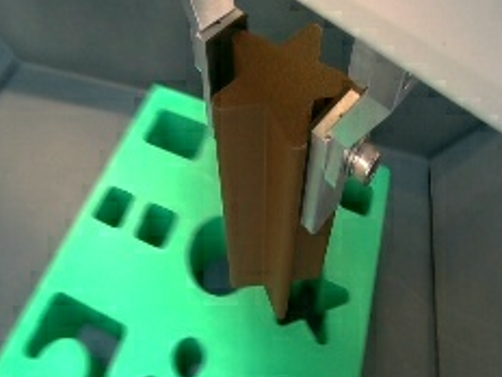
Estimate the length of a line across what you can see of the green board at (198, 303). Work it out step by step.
Physical span ≈ 22.5 cm
Opposite edges: (60, 252), (360, 364)
Span in pixels = √((360 - 60)² + (364 - 252)²) = 320 px
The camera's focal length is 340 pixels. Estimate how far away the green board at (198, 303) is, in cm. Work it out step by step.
Depth = focal length · physical span / span in pixels = 340 · 22.5 / 320 = 23.9 cm
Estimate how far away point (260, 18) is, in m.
0.32
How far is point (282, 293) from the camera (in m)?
0.17
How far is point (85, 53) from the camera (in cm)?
39.4
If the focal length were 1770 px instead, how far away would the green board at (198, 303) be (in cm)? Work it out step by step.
Depth = focal length · physical span / span in pixels = 1770 · 22.5 / 320 = 124.5 cm
